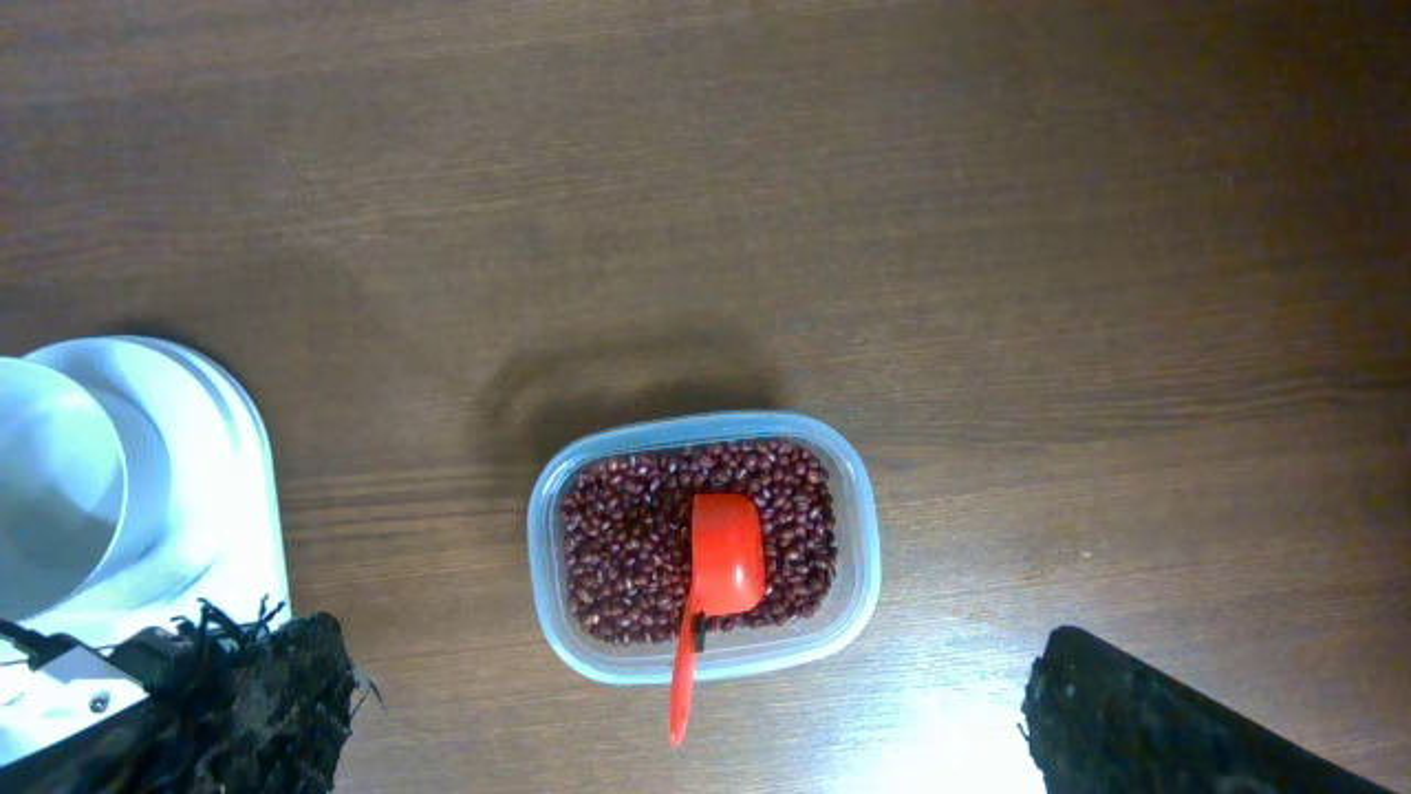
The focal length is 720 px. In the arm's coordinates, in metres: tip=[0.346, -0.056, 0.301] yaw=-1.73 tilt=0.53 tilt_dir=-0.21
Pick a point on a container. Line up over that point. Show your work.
Container: at (746, 651)
Spot straight below the gripper: (685, 520)
Offset right in the picture ≈ 0.029 m
Offset up in the picture ≈ -0.059 m
Picture right, in the arm's axes = (cos(yaw), sin(yaw)) = (cos(-1.73), sin(-1.73)) = (-0.159, -0.987)
Picture up, in the arm's axes = (-sin(yaw), cos(yaw)) = (0.987, -0.159)
Move = offset right · picture right + offset up · picture up = 0.029 · (-0.159, -0.987) + (-0.059) · (0.987, -0.159) = (-0.063, -0.019) m
New position = tip + move = (0.346, -0.056) + (-0.063, -0.019) = (0.283, -0.075) m
Length of the move = √((-0.063)² + (-0.019)²) = 0.066 m
Lined up already (within 0.02 m)? 0.066 ≥ 0.02, so no
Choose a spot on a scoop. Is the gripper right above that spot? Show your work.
Scoop: at (728, 537)
Spot straight below the gripper: (685, 520)
Offset right in the picture ≈ 0.019 m
Offset up in the picture ≈ -0.006 m
Picture right, in the arm's axes = (cos(yaw), sin(yaw)) = (cos(-1.73), sin(-1.73)) = (-0.159, -0.987)
Picture up, in the arm's axes = (-sin(yaw), cos(yaw)) = (0.987, -0.159)
Move = offset right · picture right + offset up · picture up = 0.019 · (-0.159, -0.987) + (-0.006) · (0.987, -0.159) = (-0.009, -0.018) m
New position = tip + move = (0.346, -0.056) + (-0.009, -0.018) = (0.337, -0.074) m
Length of the move = √((-0.009)² + (-0.018)²) = 0.02012 m
Lined up (within 0.02 m)? 0.02012 ≥ 0.02, so no
